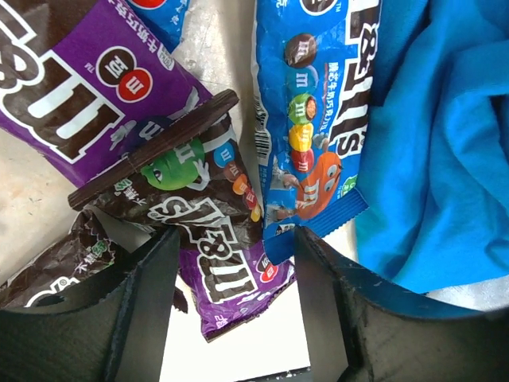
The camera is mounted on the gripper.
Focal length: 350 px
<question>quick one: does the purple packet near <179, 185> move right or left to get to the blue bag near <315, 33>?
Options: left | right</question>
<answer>right</answer>
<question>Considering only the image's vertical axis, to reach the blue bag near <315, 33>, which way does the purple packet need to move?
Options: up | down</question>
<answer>up</answer>
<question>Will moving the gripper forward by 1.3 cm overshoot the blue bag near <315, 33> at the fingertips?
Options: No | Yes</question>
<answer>No</answer>
